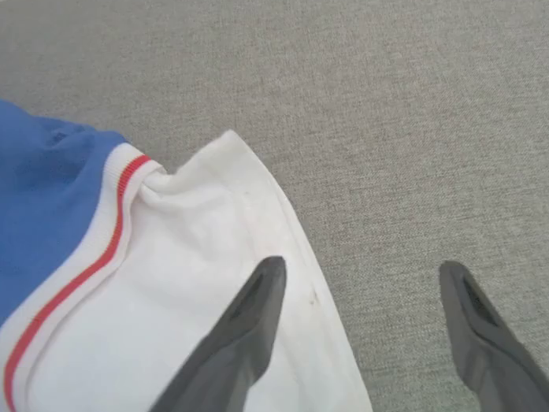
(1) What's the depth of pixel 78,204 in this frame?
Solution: around 17.7 cm
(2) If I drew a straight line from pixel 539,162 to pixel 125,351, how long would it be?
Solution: around 18.0 cm
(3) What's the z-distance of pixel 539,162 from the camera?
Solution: around 14.9 cm
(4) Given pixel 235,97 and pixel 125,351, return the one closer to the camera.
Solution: pixel 125,351
